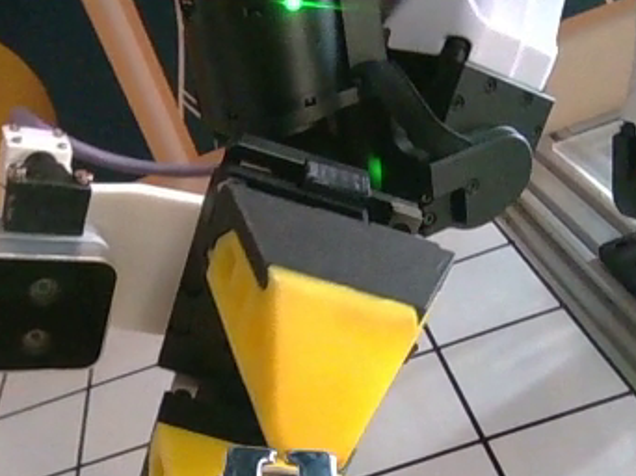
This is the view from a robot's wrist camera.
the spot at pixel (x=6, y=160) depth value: 0.21 m.
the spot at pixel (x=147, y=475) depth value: 0.21 m.
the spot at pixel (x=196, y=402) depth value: 0.22 m.
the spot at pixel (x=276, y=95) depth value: 0.26 m.
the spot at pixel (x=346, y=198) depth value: 0.21 m.
